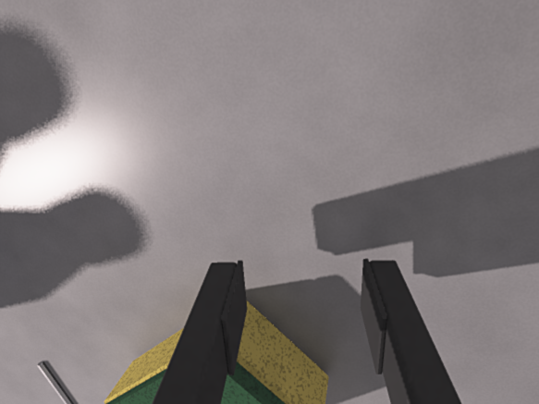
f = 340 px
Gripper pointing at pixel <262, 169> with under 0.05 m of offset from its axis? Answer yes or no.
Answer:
Yes
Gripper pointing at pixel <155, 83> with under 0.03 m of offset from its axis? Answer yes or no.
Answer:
No
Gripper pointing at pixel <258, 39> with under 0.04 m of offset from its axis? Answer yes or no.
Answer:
No
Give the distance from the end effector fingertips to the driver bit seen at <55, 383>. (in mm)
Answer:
Looks like 195 mm.
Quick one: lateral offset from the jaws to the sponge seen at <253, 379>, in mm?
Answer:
Probably 17 mm left.
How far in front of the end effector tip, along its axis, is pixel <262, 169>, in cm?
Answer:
Looks like 1.6 cm.
